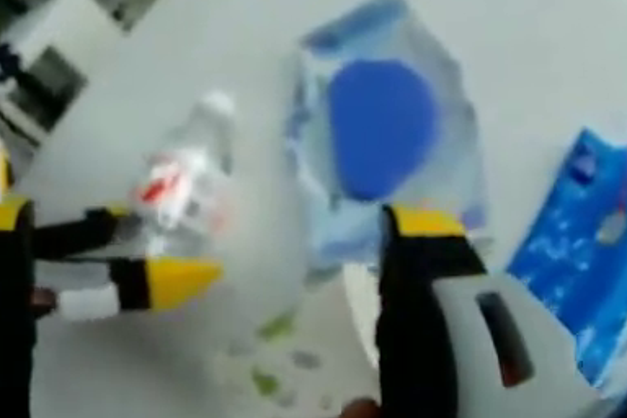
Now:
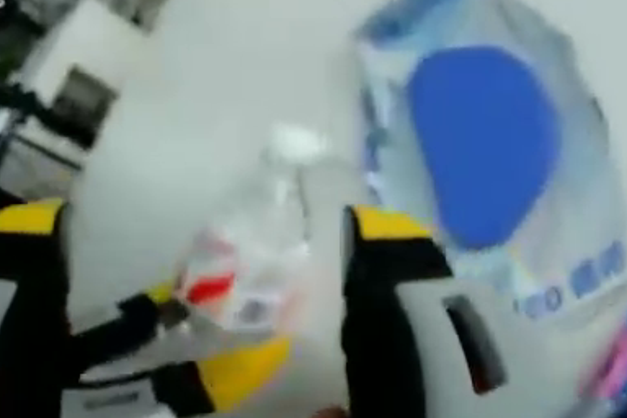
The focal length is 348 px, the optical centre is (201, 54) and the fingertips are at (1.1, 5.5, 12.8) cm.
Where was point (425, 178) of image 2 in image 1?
[330, 147]
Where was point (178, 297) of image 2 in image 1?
[132, 207]
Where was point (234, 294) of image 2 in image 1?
[178, 192]
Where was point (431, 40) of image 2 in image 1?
[356, 52]
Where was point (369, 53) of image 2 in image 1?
[308, 56]
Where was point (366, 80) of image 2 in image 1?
[301, 75]
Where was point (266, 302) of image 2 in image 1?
[202, 204]
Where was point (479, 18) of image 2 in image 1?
[394, 41]
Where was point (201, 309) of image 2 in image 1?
[151, 206]
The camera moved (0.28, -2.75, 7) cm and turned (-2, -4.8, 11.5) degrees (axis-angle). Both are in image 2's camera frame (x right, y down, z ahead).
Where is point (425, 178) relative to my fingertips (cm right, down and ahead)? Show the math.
In image 1: (330, 147)
Lens distortion: too large to triangulate
Depth by eye ≈ 13.8 cm
Right of the camera ≈ 11.1 cm
Down from the camera ≈ 6.2 cm
Offset = (right, down, depth) - fingertips = (11.1, 6.2, 13.8) - (1.1, 5.5, 12.8) = (10.0, 0.7, 1.0) cm
Between the fingers? no
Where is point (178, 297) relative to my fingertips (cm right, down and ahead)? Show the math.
In image 1: (132, 207)
Lens distortion: too large to triangulate
Depth by eye ≈ 15.3 cm
Right of the camera ≈ -1.2 cm
Down from the camera ≈ 13.1 cm
Offset = (right, down, depth) - fingertips = (-1.2, 13.1, 15.3) - (1.1, 5.5, 12.8) = (-2.3, 7.6, 2.5) cm
Between the fingers? no
